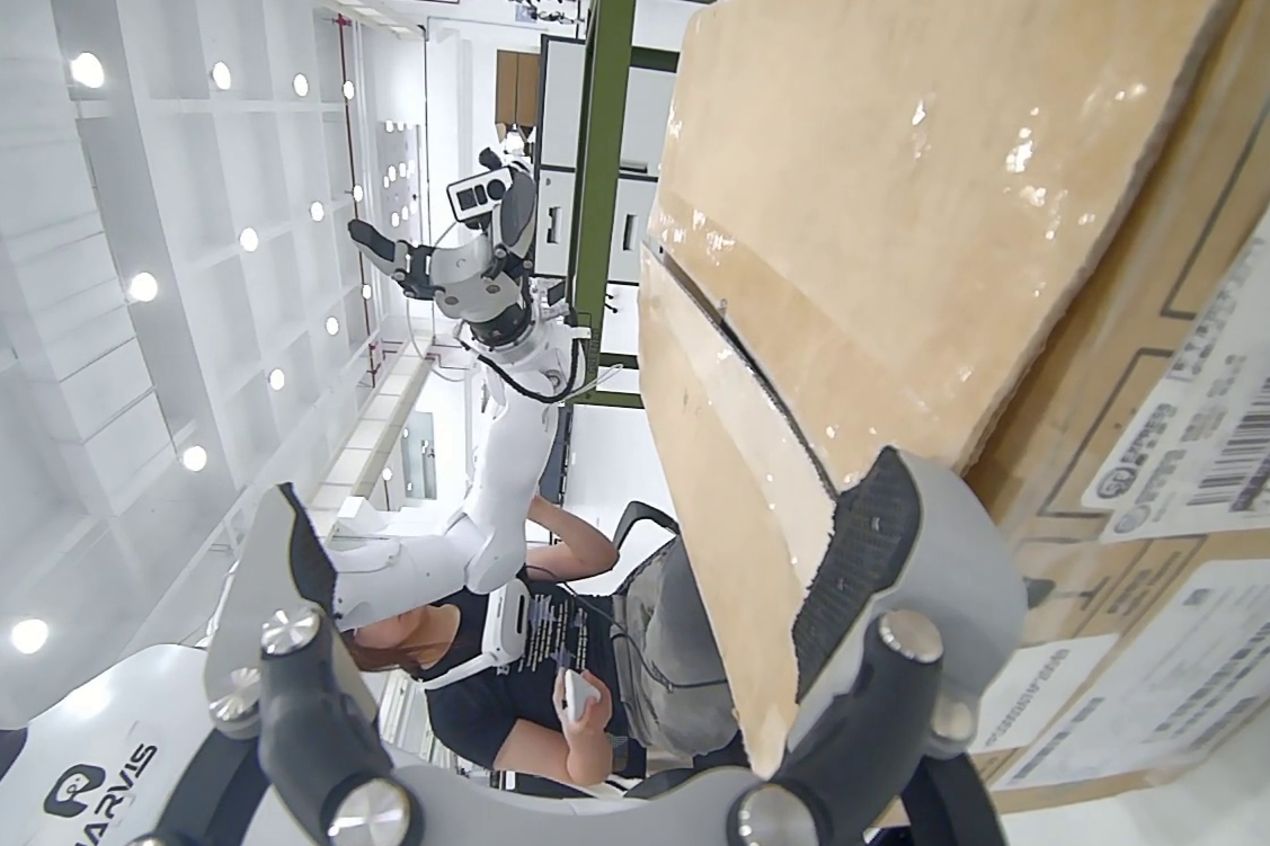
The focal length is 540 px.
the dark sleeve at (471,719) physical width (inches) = 5.9
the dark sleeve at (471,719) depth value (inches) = 34.2
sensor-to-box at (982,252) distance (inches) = 3.3
